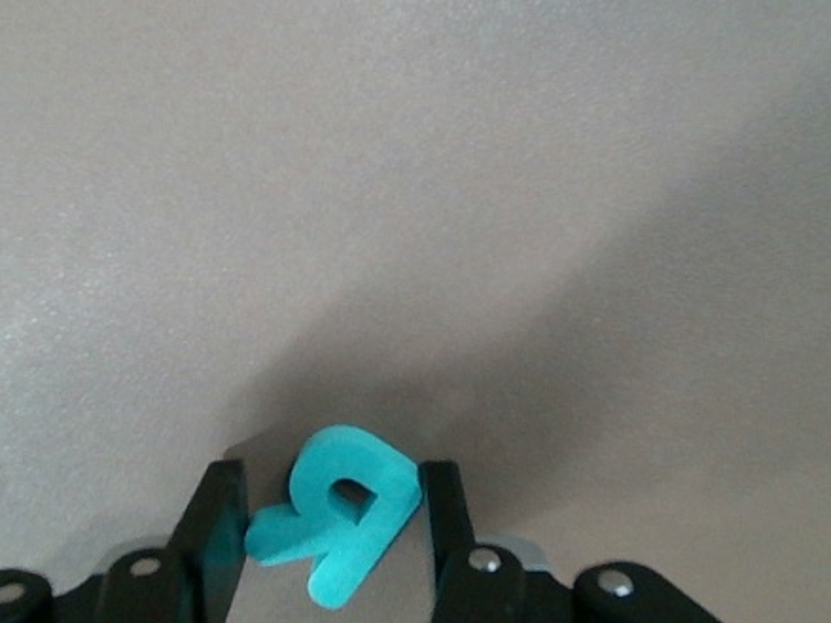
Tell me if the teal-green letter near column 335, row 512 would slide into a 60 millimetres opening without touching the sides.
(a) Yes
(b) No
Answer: a
